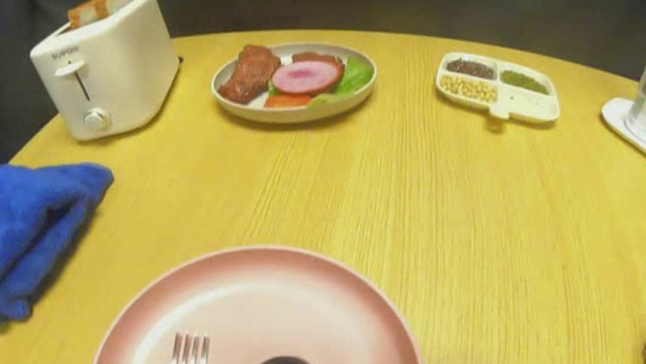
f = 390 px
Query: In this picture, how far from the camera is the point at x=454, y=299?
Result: 0.235 m
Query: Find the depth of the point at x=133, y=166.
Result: 0.372 m
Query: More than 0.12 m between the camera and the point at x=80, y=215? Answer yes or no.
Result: yes
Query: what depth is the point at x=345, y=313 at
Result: 0.218 m
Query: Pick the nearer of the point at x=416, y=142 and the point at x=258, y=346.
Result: the point at x=258, y=346
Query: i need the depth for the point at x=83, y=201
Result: 0.287 m
